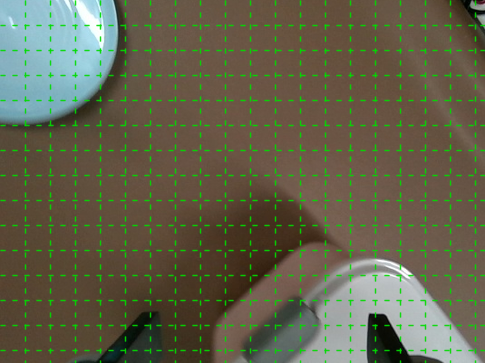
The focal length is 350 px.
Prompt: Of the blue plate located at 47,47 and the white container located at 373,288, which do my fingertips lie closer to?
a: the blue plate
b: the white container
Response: b

